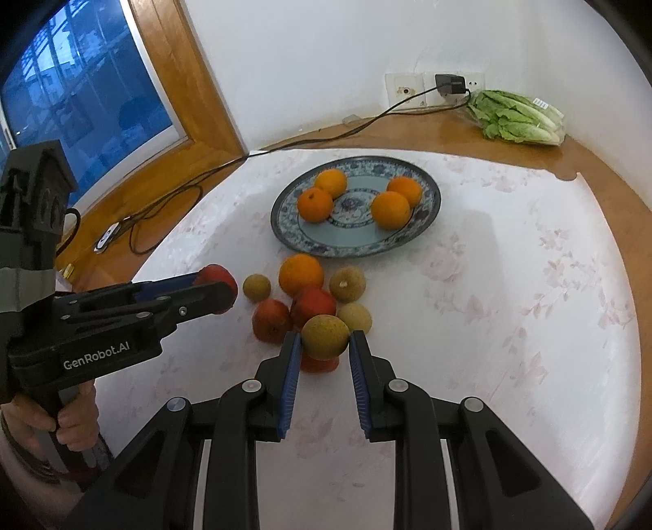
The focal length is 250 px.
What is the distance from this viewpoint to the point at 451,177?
0.26 metres

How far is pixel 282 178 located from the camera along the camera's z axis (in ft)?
1.14

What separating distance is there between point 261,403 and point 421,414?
5.0 centimetres

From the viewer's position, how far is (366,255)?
0.19 m

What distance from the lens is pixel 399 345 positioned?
16.2 centimetres

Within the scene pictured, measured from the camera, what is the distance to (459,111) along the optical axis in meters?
0.34

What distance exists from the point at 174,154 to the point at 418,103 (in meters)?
0.55

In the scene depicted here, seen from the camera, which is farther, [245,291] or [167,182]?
[167,182]

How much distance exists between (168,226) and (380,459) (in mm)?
445

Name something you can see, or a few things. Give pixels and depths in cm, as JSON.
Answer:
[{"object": "round yellow-brown fruit", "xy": [325, 336], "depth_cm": 11.6}]

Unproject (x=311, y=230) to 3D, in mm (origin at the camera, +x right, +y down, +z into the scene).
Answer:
(-14, -43, 248)

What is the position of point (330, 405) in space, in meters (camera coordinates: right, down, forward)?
(0.003, 0.085, 0.148)

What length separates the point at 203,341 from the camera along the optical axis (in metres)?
0.20

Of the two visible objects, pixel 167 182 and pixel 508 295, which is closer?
pixel 508 295

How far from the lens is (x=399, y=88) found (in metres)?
0.41

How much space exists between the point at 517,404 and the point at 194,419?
0.577 feet

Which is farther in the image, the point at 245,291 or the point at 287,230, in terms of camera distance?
the point at 287,230

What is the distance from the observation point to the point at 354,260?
0.712ft
